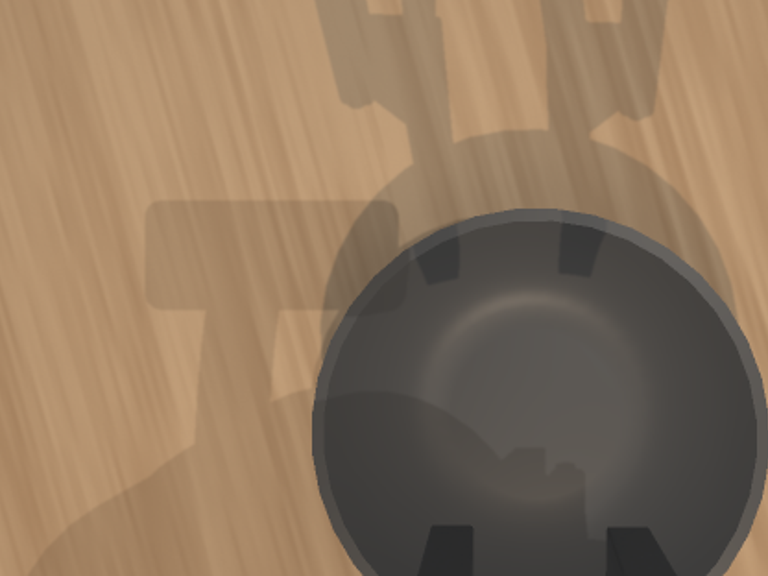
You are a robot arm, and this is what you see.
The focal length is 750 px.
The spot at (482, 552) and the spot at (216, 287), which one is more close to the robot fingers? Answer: the spot at (482, 552)
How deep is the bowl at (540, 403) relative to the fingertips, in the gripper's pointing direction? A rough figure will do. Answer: 3 in more.
